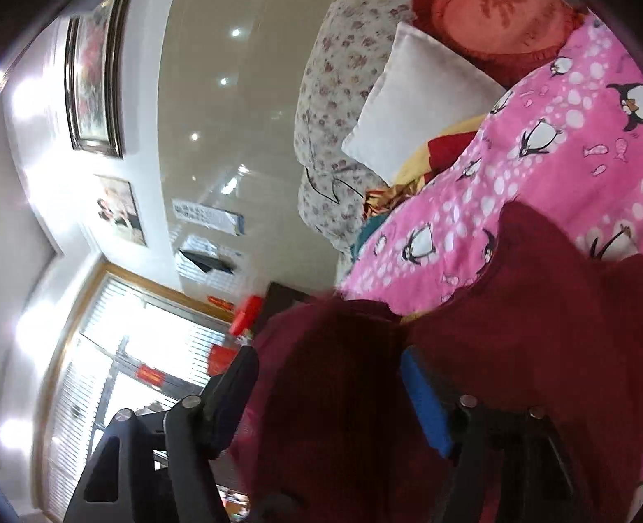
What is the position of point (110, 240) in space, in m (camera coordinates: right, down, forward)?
(-2.179, -0.282, 1.953)

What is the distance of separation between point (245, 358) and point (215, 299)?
98.26 inches

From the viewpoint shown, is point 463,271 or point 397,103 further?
point 397,103

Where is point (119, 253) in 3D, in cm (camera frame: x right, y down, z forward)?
(-217.4, -14.2, 211.0)

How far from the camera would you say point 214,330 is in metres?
2.390

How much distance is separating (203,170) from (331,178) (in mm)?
834

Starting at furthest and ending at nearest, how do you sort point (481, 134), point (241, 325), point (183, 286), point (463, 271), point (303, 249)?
1. point (183, 286)
2. point (241, 325)
3. point (303, 249)
4. point (481, 134)
5. point (463, 271)

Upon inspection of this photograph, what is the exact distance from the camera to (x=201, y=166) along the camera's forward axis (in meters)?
1.204

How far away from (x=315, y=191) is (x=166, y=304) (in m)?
2.319

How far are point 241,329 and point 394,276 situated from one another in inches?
74.58

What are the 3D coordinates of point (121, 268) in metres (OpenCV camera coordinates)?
(-2.340, 0.020, 2.315)

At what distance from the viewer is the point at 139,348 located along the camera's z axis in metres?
1.990

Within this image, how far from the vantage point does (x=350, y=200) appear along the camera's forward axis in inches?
30.71

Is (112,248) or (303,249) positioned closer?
(303,249)

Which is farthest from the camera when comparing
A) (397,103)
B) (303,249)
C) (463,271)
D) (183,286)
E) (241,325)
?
(183,286)

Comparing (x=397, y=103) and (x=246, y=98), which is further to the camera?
(x=246, y=98)

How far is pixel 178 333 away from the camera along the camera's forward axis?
2243mm

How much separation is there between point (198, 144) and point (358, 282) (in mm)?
1180

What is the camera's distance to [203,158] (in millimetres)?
1165

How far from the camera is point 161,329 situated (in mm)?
2195

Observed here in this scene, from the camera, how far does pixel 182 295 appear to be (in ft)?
7.951

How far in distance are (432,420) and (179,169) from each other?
1578 millimetres

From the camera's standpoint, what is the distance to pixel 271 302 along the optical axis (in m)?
1.821
